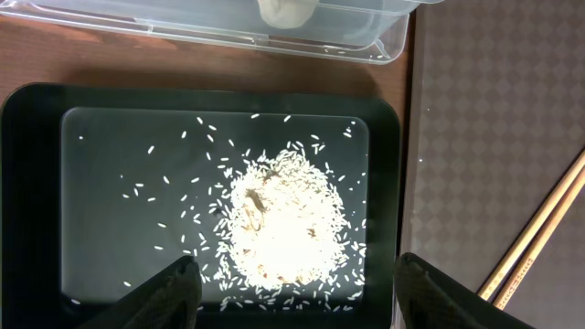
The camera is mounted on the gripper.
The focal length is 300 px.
Compared with the jaws, the black tray at pixel (37,105) is off to the left.
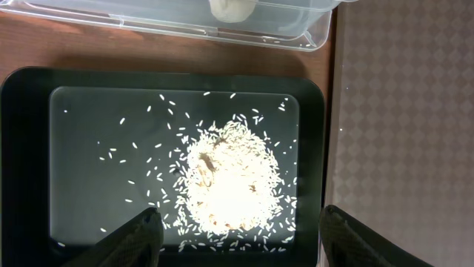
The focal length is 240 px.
Compared with the jaws, the black tray at pixel (28,185) is off to the left.
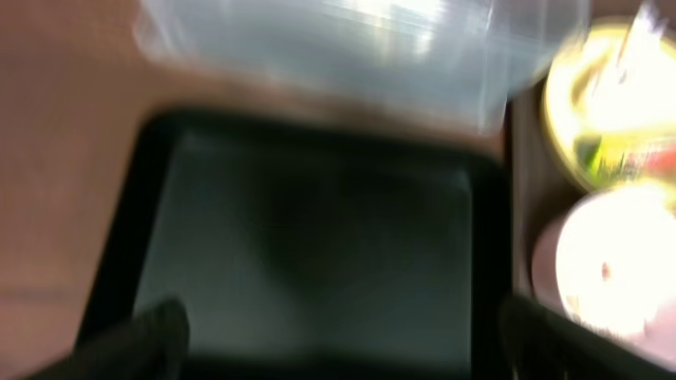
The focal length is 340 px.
Compared with the jaws, the brown tray at pixel (547,194) is off to the right.
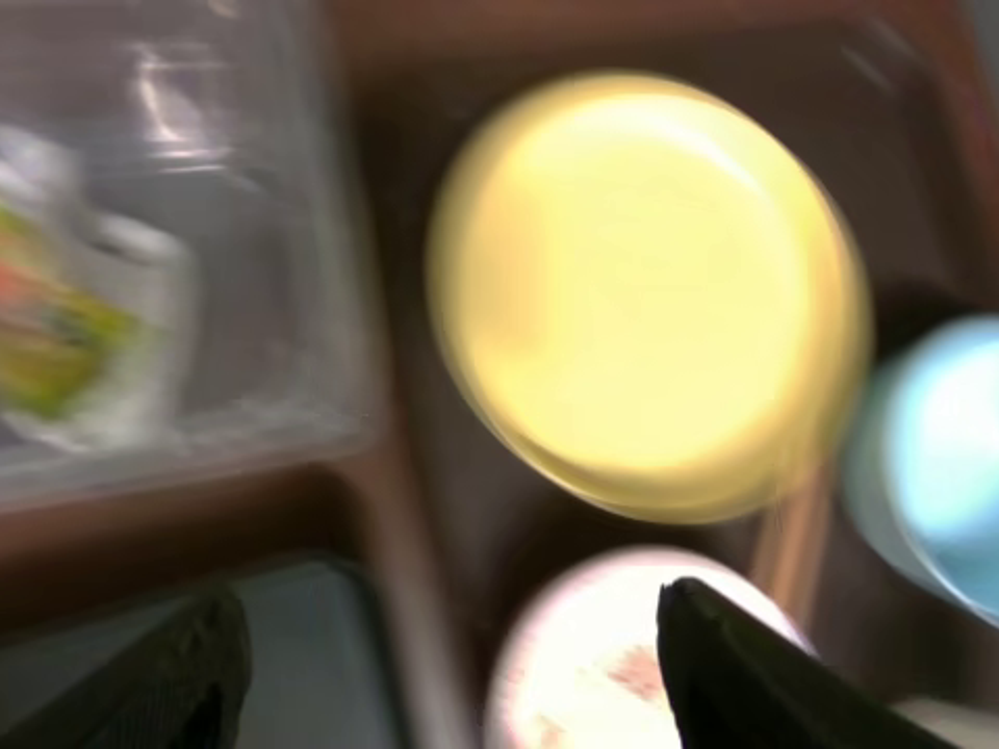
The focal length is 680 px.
Compared with the jaws, the blue bowl at pixel (975,456) is off to the right.
